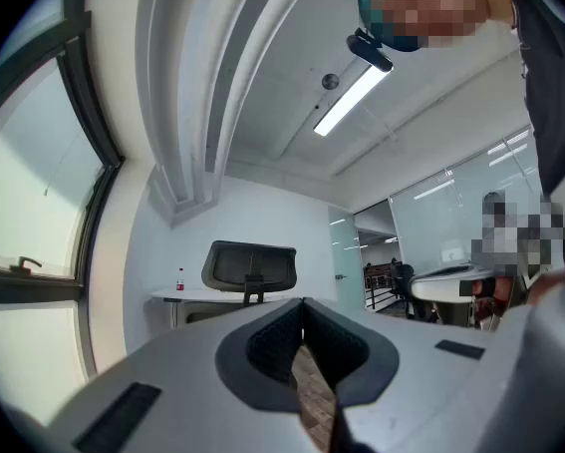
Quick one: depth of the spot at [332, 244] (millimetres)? 2638 millimetres.
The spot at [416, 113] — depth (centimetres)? 160.9 centimetres.
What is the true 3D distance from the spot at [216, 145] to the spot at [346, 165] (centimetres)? 261.2 centimetres.
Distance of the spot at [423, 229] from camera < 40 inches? No.
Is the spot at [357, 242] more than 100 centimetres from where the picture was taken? Yes.
